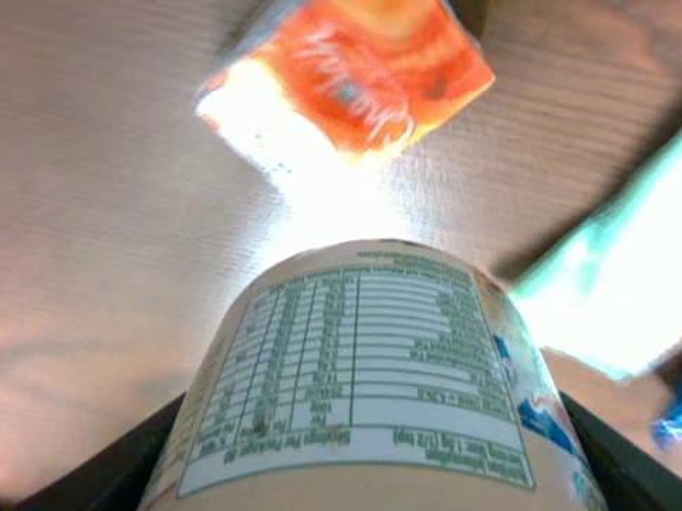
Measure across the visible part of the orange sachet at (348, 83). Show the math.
Actual size ≈ 8.3 cm
Endpoints: (202, 90), (493, 78)
Size in the image = √((493 - 202)² + (90 - 78)²) = 291 px
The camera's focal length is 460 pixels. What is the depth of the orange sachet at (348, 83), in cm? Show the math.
Distance from the camera = focal length · actual size / size in the image = 460 · 8.3 / 291 = 13.1 cm
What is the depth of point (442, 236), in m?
0.196
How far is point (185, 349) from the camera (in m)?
0.239
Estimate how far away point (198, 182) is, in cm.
18.4
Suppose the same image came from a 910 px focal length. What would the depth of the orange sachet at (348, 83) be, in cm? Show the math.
Distance from the camera = focal length · actual size / size in the image = 910 · 8.3 / 291 = 26.0 cm
